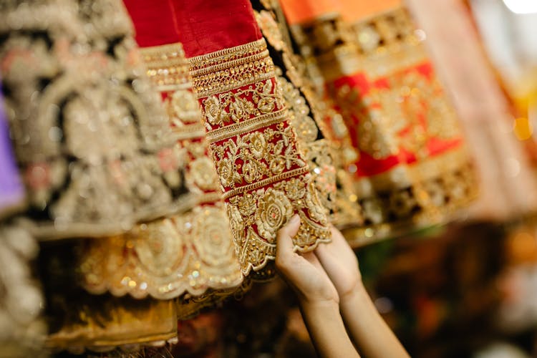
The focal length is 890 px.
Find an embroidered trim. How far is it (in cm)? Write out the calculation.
Pixel: (255, 153)
Edges: (228, 50), (273, 273)
Size in pixels = √((273 - 228)² + (273 - 50)²) = 227 px
True size ≈ 25.0 cm
Distance from the camera = focal length · true size / size in pixels = 890 · 25.0 / 227 = 98.0 cm
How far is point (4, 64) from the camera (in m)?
0.779
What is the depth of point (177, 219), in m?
0.851
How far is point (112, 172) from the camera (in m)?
0.796
